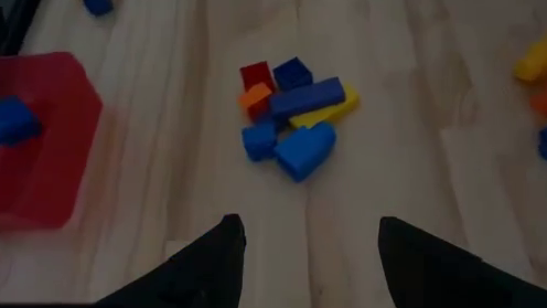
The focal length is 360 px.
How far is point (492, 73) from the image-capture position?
1.270 feet

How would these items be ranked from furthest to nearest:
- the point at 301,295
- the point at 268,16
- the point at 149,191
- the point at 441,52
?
the point at 268,16, the point at 441,52, the point at 149,191, the point at 301,295

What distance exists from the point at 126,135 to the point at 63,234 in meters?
0.123

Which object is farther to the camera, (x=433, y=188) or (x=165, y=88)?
(x=165, y=88)

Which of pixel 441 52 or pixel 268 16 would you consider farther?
pixel 268 16

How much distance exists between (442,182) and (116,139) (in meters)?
0.352

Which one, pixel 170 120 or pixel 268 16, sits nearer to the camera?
pixel 170 120

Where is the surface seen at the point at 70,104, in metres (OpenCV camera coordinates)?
(-0.208, -0.051, 0.374)

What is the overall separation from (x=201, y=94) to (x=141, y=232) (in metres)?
0.172

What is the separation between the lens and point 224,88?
0.428 metres

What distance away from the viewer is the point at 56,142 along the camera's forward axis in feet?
1.155

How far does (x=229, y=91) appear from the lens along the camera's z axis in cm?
42.5

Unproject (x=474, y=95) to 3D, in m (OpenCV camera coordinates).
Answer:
(0.216, -0.062, 0.377)

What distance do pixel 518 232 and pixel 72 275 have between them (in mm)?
413

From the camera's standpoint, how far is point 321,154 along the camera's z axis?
1.123ft

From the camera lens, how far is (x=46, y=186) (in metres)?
0.335

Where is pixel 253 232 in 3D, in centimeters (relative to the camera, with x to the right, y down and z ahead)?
(-1.9, 7.4, 33.6)

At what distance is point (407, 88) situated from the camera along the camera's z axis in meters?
0.392

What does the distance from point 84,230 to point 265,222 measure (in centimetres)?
18.5

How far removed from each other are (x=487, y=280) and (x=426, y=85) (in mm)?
365

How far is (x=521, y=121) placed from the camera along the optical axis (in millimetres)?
354

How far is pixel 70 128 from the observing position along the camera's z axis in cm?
37.5

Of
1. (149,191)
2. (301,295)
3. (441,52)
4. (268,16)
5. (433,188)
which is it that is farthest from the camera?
(268,16)
